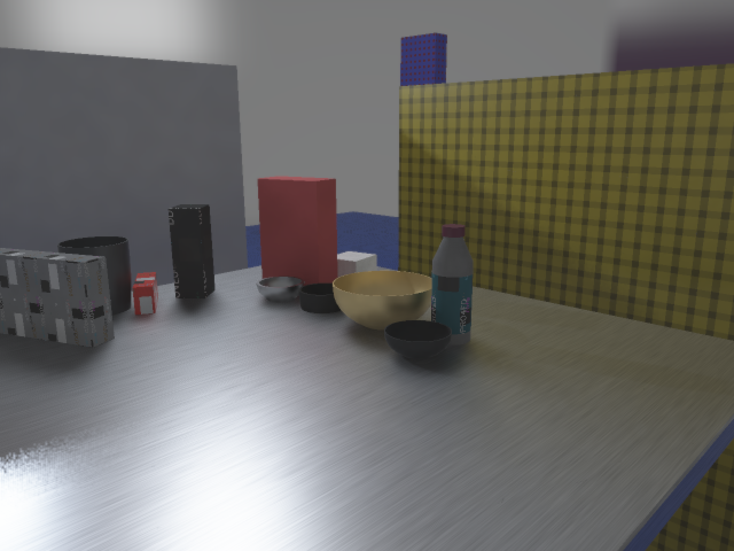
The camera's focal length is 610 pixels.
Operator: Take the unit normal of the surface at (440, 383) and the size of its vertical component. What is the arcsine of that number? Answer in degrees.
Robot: 90
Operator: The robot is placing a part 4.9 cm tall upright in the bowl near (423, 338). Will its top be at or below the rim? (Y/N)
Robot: N.
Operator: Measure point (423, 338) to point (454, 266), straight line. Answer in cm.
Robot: 10.4
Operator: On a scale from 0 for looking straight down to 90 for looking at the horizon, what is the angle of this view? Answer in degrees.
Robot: 76
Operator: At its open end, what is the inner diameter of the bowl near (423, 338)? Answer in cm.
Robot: 8.3
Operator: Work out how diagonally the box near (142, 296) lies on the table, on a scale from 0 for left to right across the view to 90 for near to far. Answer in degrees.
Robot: 74
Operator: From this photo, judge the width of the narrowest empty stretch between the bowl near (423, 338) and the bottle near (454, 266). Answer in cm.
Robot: 0.5
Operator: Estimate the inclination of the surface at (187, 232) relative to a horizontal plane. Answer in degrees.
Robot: 90
